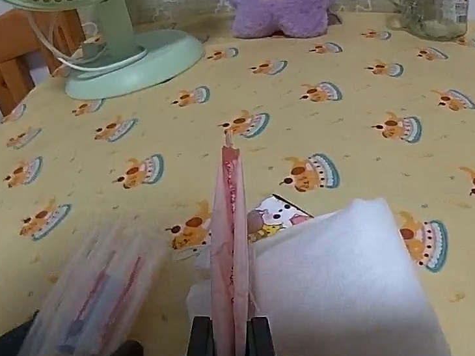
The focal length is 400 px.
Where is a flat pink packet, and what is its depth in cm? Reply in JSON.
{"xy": [231, 263], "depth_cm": 11.7}
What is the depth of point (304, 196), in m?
0.230
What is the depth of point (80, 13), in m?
0.565
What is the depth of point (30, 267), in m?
0.227
